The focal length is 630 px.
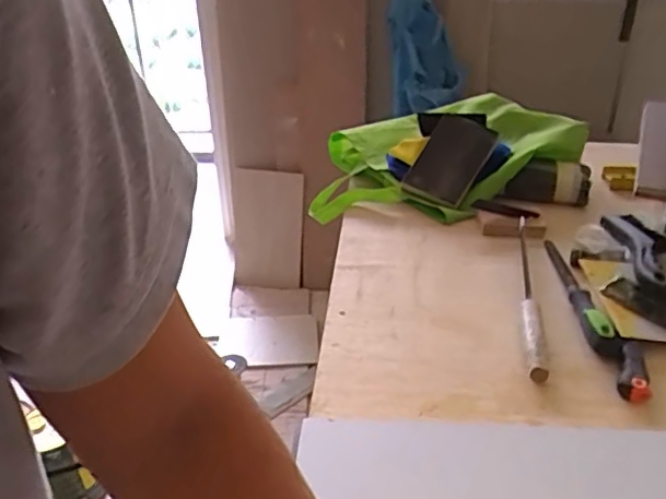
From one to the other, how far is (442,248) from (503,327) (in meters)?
0.189

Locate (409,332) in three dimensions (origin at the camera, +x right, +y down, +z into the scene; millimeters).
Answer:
(84, 91, 689)

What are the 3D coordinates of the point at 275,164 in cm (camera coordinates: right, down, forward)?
(-18.9, -27.9, 205.3)

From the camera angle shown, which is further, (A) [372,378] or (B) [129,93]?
(A) [372,378]

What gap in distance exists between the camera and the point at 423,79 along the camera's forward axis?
176.8cm

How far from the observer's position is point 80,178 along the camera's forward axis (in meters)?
0.209

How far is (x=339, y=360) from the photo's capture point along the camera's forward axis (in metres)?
0.661

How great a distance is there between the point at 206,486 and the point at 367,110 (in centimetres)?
167.2

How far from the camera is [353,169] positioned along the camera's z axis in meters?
1.059

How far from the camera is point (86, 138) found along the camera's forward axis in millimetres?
210

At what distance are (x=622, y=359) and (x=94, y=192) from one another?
582mm

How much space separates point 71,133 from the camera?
0.203 m

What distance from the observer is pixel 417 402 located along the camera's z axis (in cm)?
61.0

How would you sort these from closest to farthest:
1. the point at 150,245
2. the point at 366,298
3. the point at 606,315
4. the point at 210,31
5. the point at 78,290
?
the point at 78,290, the point at 150,245, the point at 606,315, the point at 366,298, the point at 210,31

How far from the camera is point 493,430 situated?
0.539m

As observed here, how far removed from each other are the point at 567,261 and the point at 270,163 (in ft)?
4.645

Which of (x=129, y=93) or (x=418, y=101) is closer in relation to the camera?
(x=129, y=93)

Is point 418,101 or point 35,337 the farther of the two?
point 418,101

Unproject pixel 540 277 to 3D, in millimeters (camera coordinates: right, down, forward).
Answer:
(259, 35, 779)

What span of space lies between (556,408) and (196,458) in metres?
0.428

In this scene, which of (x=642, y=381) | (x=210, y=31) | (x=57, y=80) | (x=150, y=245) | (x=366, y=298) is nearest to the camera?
(x=57, y=80)

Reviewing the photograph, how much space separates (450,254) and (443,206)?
95 millimetres

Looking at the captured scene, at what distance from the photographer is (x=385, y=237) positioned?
2.886ft
